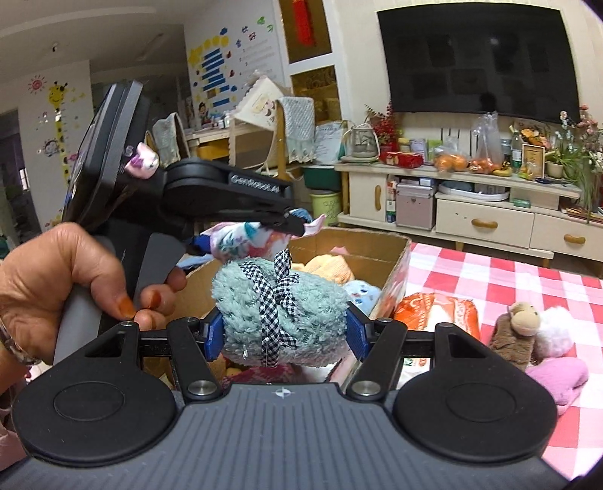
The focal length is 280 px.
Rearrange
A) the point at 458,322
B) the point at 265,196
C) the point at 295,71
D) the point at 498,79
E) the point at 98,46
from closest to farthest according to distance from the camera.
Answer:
the point at 265,196 → the point at 458,322 → the point at 498,79 → the point at 295,71 → the point at 98,46

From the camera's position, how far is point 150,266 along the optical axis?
0.448 feet

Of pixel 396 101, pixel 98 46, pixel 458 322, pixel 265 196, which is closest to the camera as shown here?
pixel 265 196

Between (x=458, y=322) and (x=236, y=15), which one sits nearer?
(x=458, y=322)

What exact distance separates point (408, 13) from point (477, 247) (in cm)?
129.1

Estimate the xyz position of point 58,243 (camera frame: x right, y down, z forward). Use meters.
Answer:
(-0.096, 0.003, 0.088)

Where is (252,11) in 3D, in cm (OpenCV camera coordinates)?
(-28.0, -179.0, 168.2)

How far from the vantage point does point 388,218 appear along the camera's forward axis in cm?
140.0

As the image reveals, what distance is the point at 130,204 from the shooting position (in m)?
0.116

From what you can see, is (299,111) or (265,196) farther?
(299,111)

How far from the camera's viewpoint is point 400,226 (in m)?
1.347

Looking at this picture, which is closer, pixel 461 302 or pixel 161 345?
pixel 161 345

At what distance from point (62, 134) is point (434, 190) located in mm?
3501

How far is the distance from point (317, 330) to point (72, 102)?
11.860ft

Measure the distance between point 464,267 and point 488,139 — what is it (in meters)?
0.959

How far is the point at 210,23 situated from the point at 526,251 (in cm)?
294.6

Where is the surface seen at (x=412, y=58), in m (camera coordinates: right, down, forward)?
(0.662, -0.946, 1.158)

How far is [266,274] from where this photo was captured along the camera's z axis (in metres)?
0.124

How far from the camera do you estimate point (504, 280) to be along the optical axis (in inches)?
13.33

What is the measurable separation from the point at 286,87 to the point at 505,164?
54.57 inches

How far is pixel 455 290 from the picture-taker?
13.83 inches

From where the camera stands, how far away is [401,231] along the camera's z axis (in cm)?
135.6

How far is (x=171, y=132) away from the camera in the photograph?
1.419 m
